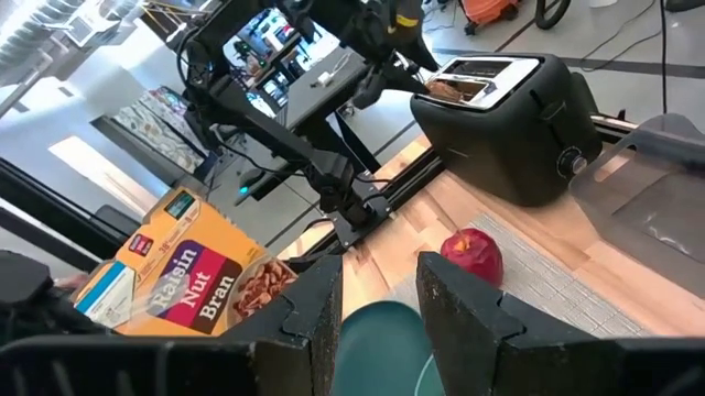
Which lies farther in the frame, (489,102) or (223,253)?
(223,253)

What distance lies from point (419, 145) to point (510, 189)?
0.353m

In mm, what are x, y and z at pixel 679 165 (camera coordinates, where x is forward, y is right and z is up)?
(416, 389, 41)

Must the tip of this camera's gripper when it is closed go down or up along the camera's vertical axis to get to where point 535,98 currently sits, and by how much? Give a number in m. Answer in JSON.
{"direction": "up", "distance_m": 0.140}

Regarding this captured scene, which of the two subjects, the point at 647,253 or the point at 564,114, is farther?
the point at 564,114

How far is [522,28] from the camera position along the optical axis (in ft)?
9.077

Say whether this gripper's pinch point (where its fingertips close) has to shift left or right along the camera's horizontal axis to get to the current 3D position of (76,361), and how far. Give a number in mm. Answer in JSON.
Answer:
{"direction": "left", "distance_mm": 38}

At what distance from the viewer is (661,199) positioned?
1.353 ft

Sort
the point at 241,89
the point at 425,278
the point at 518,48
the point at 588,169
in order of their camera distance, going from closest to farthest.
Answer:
1. the point at 425,278
2. the point at 588,169
3. the point at 241,89
4. the point at 518,48

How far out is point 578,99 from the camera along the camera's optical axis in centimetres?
43.5

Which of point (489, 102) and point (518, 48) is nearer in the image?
point (489, 102)

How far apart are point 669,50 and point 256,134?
2.083 m

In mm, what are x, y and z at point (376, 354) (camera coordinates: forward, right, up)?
(504, 38, -219)

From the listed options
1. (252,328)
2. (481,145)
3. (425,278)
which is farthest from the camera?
(481,145)

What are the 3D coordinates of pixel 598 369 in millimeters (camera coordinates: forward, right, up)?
(41, 29, -19)

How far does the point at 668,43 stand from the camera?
5.646 feet

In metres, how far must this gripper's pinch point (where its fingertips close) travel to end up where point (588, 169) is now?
0.409

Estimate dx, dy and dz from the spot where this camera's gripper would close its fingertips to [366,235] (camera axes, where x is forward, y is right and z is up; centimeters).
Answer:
(61.9, 2.4, -5.4)

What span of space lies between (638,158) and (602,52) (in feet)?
6.688

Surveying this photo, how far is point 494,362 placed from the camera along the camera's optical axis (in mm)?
64

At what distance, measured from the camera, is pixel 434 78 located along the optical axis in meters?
0.587

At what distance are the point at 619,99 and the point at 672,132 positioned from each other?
1.620 metres

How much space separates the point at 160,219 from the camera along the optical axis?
485 mm

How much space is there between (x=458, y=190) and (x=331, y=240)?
0.962 ft

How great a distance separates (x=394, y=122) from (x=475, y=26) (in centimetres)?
123.1

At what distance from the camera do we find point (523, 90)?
422 millimetres

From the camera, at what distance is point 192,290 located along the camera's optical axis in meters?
0.512
